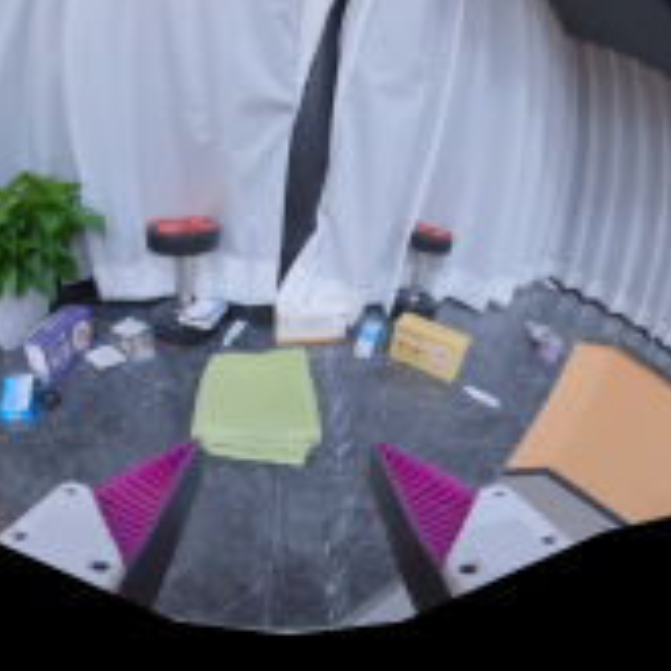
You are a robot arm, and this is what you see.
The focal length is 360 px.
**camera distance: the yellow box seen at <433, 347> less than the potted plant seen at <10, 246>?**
no

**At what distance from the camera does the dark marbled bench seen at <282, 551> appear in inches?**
15.5 inches

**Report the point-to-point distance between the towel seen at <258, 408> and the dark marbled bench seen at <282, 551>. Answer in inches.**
9.3 inches

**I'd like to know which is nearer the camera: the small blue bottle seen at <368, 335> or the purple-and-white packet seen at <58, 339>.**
the purple-and-white packet

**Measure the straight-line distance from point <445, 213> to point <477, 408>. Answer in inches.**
22.7 inches

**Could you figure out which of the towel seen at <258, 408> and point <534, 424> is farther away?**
point <534, 424>

